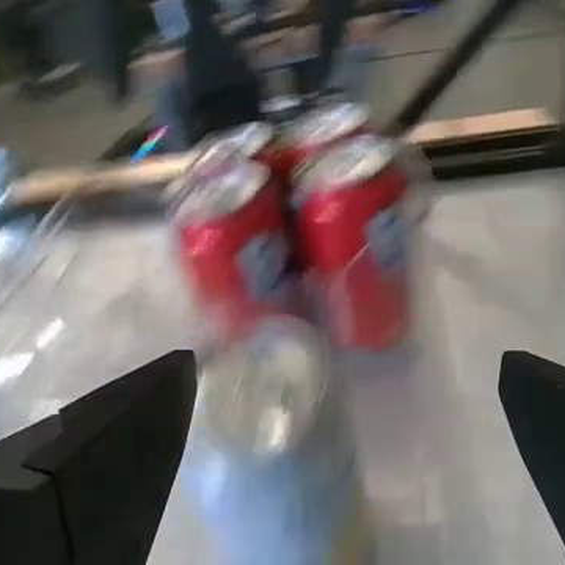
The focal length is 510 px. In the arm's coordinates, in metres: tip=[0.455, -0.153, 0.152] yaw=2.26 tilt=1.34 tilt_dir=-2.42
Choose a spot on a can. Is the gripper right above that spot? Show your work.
Can: at (261, 411)
Where the gripper would land: below the picture
Gap right in the picture: about -0.032 m
Gap up in the picture: about 0.033 m
Picture right, in the arm's axes = (cos(yaw), sin(yaw)) = (cos(2.26), sin(2.26)) = (-0.636, 0.772)
Picture up, in the arm's axes = (-sin(yaw), cos(yaw)) = (-0.772, -0.636)
Move = gap right * picture right + gap up * picture up = -0.032 * (-0.636, 0.772) + 0.033 * (-0.772, -0.636) = (-0.005, -0.046) m
Target = tip + move = (0.455, -0.153) + (-0.005, -0.046) = (0.450, -0.199) m
Distance to move = sqrt((-0.005)^2 + (-0.046)^2) = 0.046 m
Lined up (within 0.02 m)? 0.046 >= 0.02, so no
